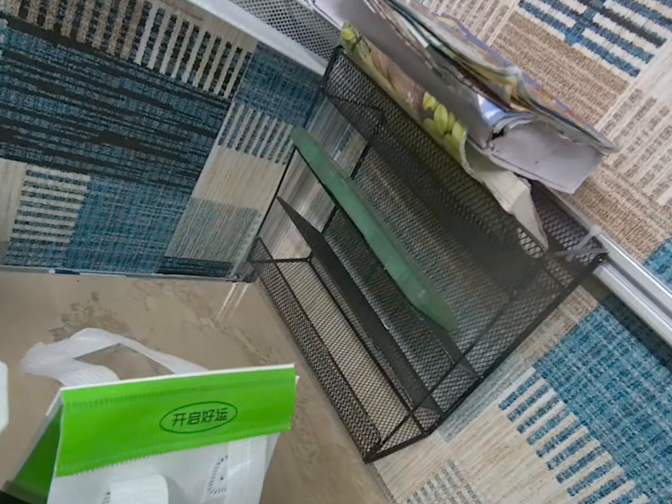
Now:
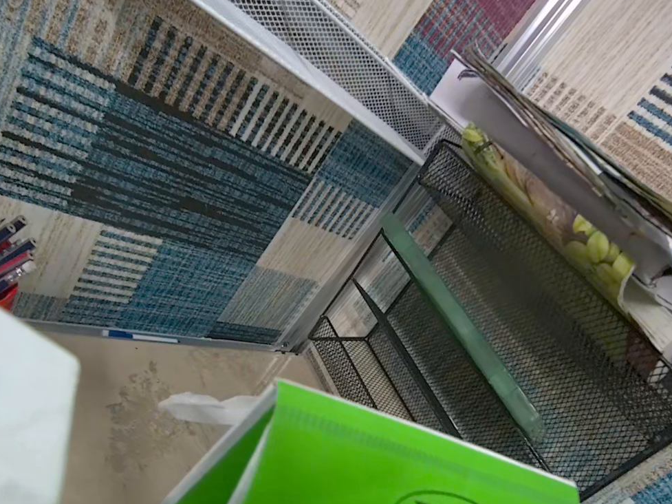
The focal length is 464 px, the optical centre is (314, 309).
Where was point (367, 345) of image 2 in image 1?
[309, 265]
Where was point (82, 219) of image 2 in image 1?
[4, 160]
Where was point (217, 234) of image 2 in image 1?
[144, 167]
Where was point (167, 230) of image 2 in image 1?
[92, 166]
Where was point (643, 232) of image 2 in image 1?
[461, 94]
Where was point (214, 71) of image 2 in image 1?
out of view
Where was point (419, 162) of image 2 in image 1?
[322, 72]
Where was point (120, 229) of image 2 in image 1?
[45, 168]
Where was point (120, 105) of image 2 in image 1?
[16, 40]
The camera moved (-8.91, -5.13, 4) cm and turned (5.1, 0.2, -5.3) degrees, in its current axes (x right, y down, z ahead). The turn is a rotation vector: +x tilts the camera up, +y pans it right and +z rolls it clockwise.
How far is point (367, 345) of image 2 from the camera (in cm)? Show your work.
Match in image 1: (309, 265)
Lens distortion: small
Corrected for the turn = (309, 265) rotated by (-5.1, -0.2, 5.3) degrees = (310, 306)
Parallax in x = 310 - 367 = -57 px
Pixels from centre = 310 - 314 = -4 px
Depth = (focal length * move right - pixels from centre * move ahead) / parallax = (464 * (-8.91) - (-4) * 4) / (-57) = (-4134.24 - (-16)) / (-57) = -4118.24 / (-57) = 72.2 cm
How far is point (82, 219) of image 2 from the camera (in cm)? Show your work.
Match in image 1: (4, 160)
Lens distortion: small, but non-square pixels can throw off triangulation
Estimated depth: about 49.2 cm
